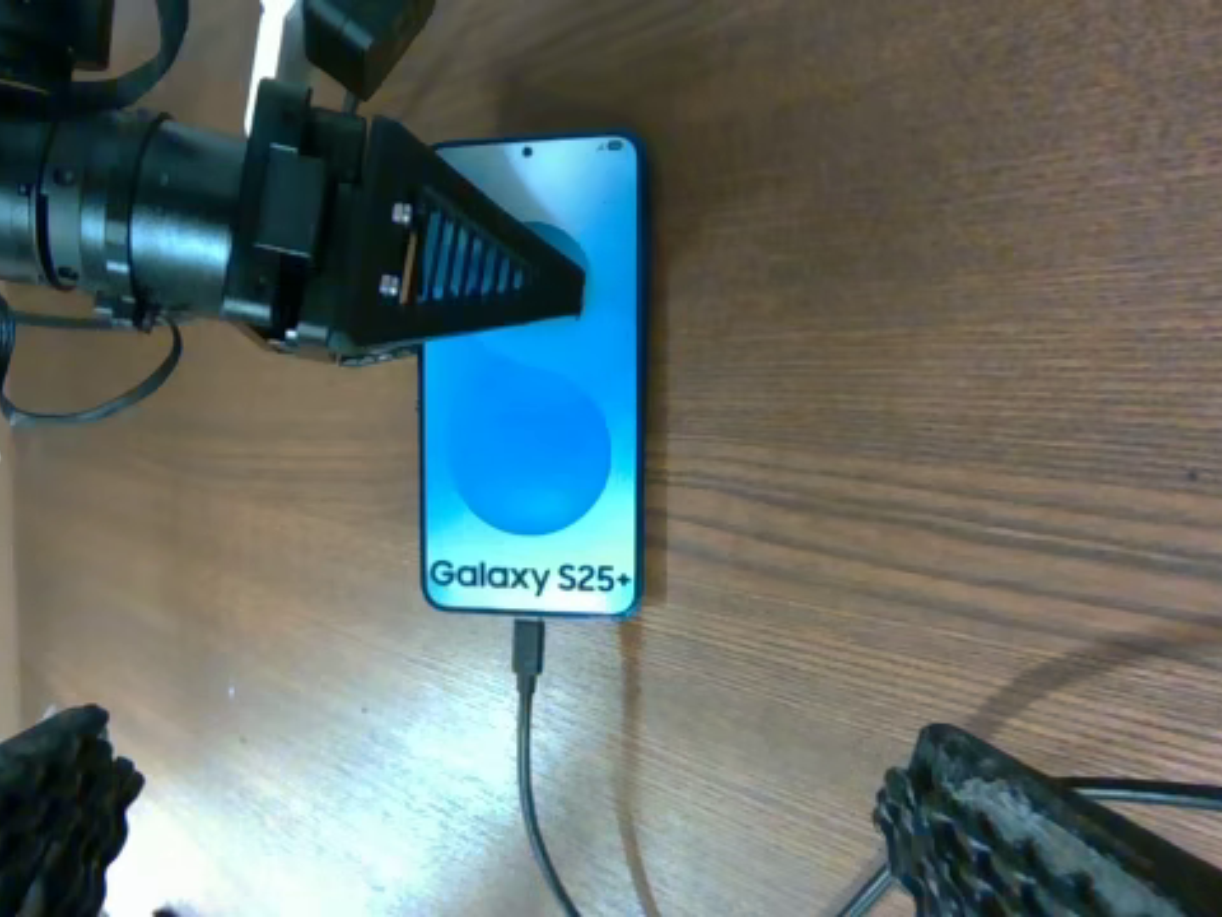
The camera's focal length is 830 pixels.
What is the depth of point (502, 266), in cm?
24.3
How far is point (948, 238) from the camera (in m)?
0.207
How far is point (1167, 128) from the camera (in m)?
0.176
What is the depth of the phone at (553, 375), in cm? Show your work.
Actual size ≈ 7.4 cm
Endpoints: (421, 375), (642, 375)
Size in pixels = 642 - 421 = 221 px
Distance = focal length * actual size / size in pixels = 830 * 7.4 / 221 = 27.8 cm
